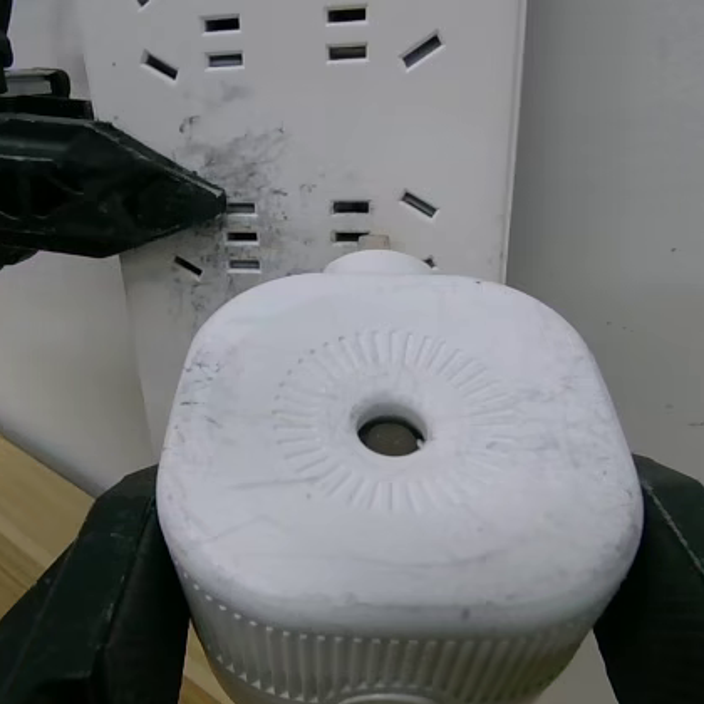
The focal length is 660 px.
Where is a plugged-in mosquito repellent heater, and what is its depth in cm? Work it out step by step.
Position in the image: (401, 502)
Opposite edges: (180, 575), (620, 426)
Size in the image = √((620 - 180)² + (575 - 426)²) = 465 px
Actual size ≈ 5.3 cm
Distance = focal length · actual size / size in the image = 660 · 5.3 / 465 = 7.5 cm
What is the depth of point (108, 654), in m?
0.06
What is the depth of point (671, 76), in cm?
15.0
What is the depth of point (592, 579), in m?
0.07
